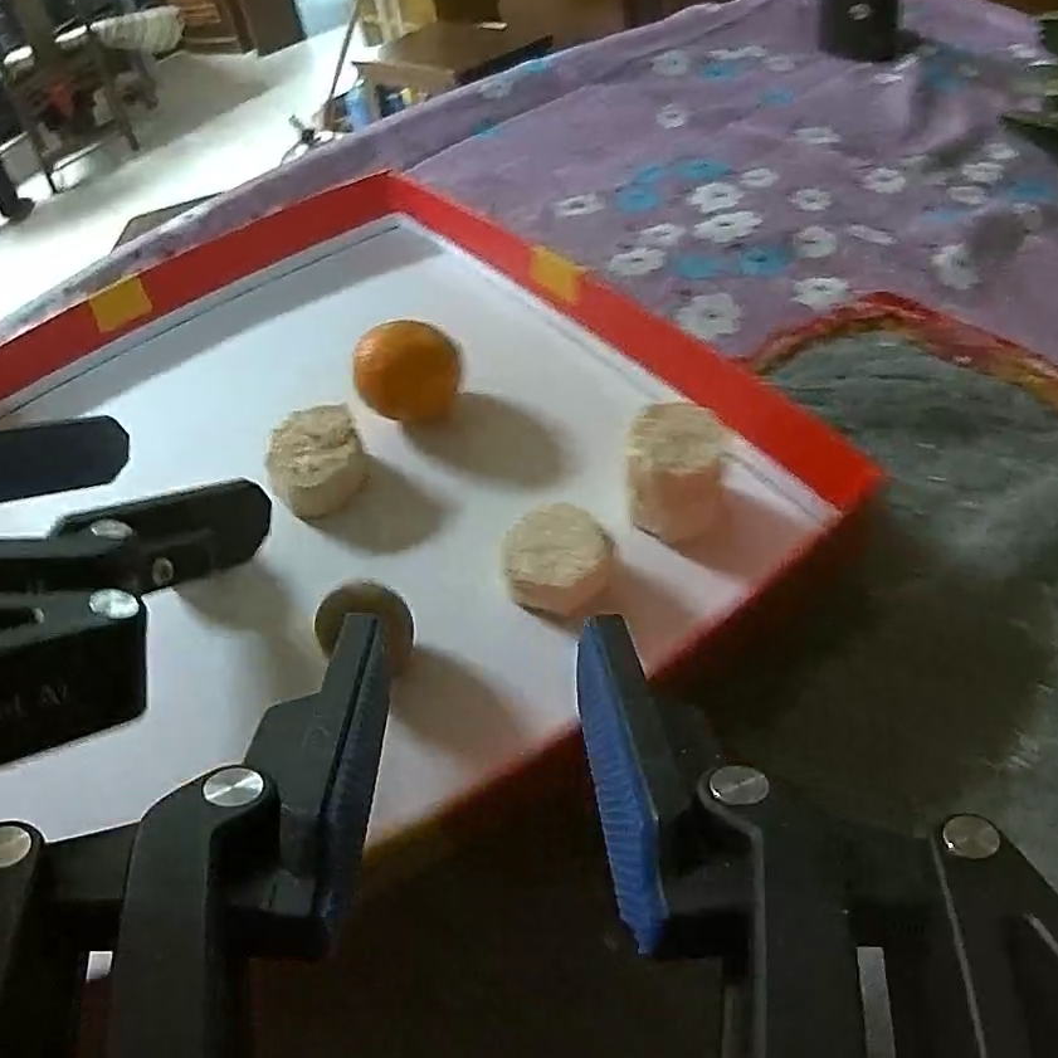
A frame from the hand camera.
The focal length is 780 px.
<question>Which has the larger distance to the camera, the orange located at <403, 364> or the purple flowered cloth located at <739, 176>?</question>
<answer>The purple flowered cloth.</answer>
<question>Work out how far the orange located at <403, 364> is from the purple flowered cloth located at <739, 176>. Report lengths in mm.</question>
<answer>207 millimeters.</answer>
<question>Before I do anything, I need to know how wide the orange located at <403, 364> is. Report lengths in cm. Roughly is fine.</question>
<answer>3 centimeters.</answer>
